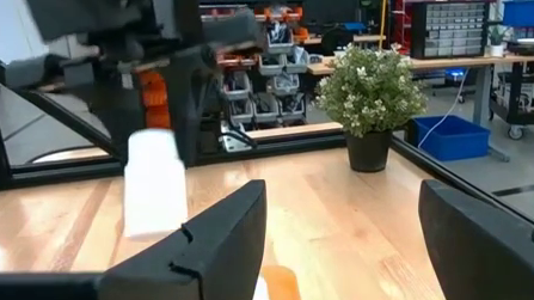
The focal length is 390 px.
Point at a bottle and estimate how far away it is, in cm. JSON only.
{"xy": [154, 169], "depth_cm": 25.6}
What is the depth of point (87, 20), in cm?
20.8
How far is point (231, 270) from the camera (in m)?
0.073
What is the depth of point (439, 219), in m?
0.092
